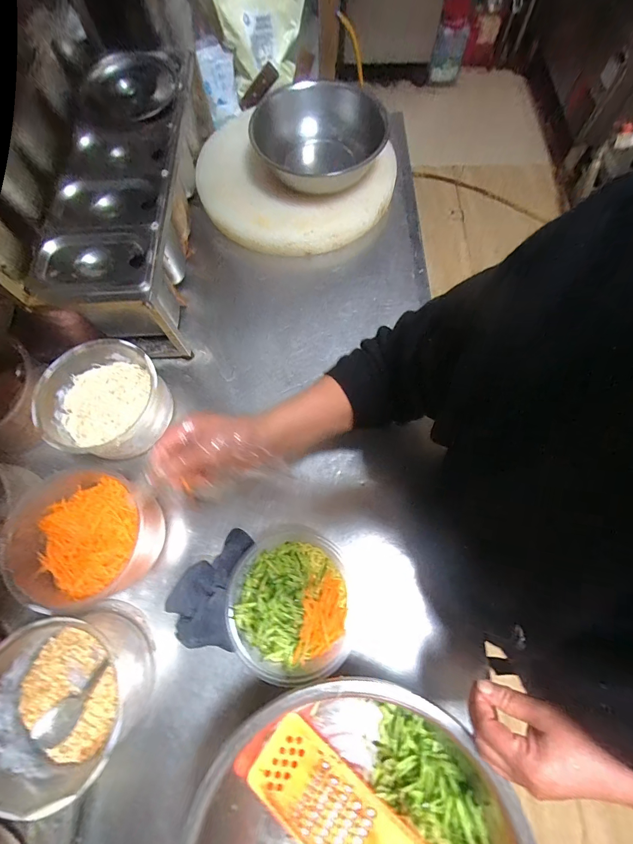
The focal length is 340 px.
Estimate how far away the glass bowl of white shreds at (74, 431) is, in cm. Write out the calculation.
Endpoints: (31, 401), (173, 401)
Physical size ≈ 22.2 cm
Size in the image = 173 - 31 = 142 px
Depth = focal length · physical size / size in the image = 340 · 22.2 / 142 = 53.2 cm
